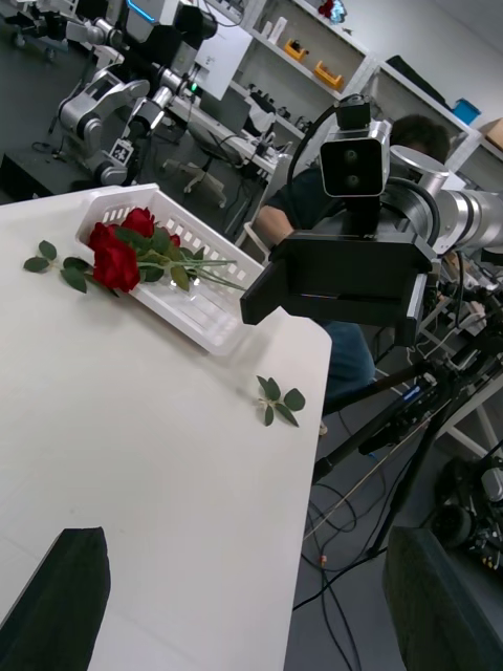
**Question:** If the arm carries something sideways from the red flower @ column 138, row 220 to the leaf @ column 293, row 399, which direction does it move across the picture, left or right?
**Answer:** Right

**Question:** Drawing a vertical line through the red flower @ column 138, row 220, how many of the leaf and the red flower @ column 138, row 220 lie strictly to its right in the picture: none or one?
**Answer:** One

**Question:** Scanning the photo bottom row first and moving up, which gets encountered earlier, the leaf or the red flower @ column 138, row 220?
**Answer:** The leaf

